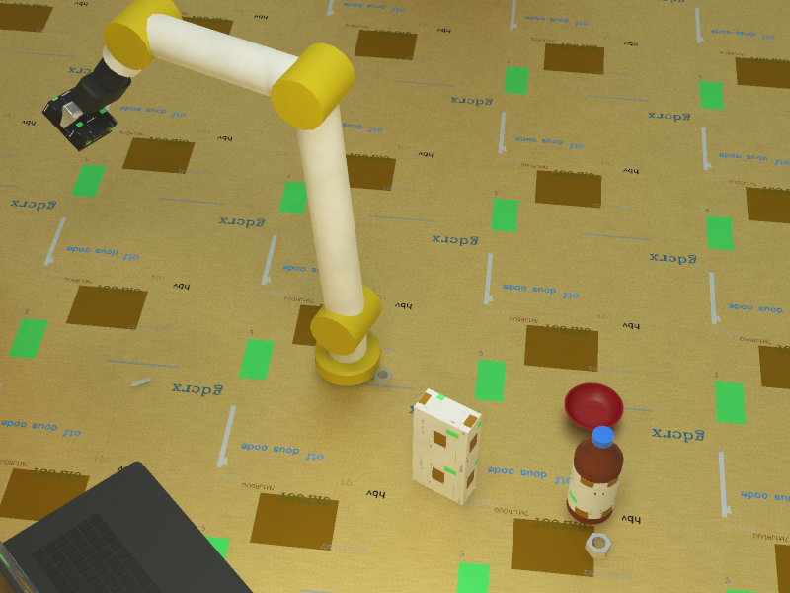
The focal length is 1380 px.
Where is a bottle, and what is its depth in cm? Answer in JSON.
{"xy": [594, 477], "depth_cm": 196.4}
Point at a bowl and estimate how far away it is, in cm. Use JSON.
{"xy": [593, 406], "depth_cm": 219.4}
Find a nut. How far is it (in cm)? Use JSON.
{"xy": [599, 540], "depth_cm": 202.4}
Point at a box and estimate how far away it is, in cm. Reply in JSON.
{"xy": [81, 126], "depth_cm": 212.8}
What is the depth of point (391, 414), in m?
2.186
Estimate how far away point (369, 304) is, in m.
2.161
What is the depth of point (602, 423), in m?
2.172
